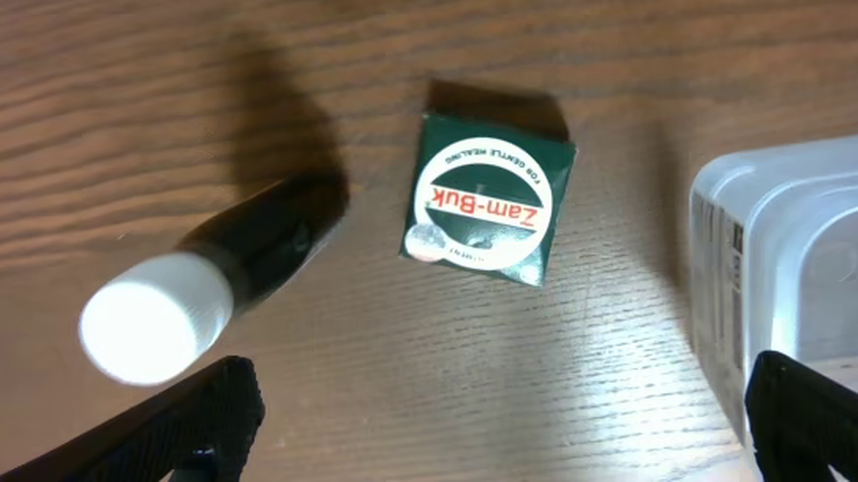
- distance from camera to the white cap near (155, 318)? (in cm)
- 13.4 cm
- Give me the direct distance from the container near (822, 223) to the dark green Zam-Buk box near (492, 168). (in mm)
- 114 mm
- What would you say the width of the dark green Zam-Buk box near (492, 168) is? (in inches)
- 2.4 in
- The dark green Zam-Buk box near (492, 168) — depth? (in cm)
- 20.5 cm
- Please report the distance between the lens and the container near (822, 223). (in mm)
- 136 mm
